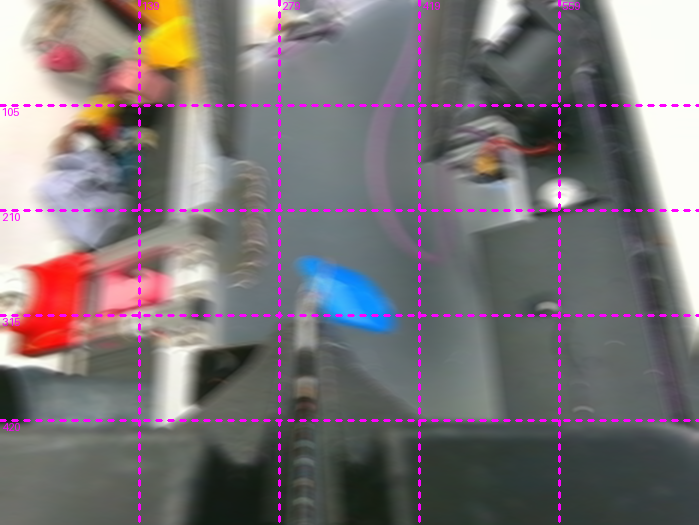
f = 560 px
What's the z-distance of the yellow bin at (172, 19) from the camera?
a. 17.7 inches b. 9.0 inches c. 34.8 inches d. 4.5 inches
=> c. 34.8 inches
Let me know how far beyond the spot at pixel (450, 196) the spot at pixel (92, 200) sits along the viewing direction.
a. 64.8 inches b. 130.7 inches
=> a. 64.8 inches
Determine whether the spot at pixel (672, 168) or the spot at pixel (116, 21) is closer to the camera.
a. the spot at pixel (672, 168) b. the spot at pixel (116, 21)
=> a. the spot at pixel (672, 168)
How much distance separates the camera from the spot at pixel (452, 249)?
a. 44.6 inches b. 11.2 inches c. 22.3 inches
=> c. 22.3 inches
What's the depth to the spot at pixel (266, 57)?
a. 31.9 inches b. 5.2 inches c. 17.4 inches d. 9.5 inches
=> a. 31.9 inches
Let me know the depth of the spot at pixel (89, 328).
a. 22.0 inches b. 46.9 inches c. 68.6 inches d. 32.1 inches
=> d. 32.1 inches
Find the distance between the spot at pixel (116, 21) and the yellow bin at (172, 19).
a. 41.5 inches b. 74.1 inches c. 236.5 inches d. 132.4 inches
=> b. 74.1 inches
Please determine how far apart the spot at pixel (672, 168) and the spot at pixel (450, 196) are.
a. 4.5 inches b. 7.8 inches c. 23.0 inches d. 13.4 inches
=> b. 7.8 inches
